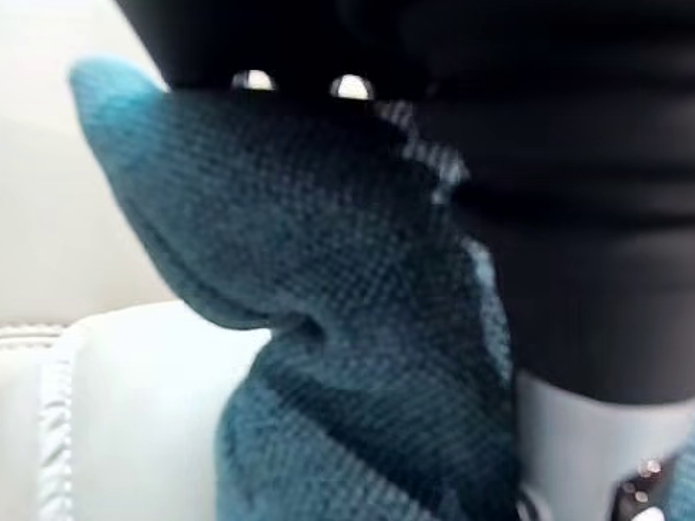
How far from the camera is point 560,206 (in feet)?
0.164

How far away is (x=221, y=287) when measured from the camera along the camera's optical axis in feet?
0.259

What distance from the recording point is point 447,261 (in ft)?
0.236

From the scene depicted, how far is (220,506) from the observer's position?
0.094m

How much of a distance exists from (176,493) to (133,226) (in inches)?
2.99

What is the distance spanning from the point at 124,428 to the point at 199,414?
0.84 inches

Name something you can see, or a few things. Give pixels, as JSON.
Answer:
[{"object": "teal weave", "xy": [381, 491]}]

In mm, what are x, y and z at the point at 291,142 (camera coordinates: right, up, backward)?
(-9, 19, -73)

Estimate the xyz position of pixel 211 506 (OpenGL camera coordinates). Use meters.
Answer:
(-0.036, -0.065, -0.113)

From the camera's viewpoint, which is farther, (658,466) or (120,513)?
(120,513)

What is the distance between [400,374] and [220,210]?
4.2 cm

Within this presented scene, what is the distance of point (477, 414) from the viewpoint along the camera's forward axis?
0.243 ft

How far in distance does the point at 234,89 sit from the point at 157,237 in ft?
0.098

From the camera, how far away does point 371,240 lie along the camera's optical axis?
7.3 cm

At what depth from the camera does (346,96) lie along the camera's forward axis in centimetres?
7.6

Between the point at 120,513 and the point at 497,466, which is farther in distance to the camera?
the point at 120,513

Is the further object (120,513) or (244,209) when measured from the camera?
(120,513)

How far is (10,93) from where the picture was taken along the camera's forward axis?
196 mm
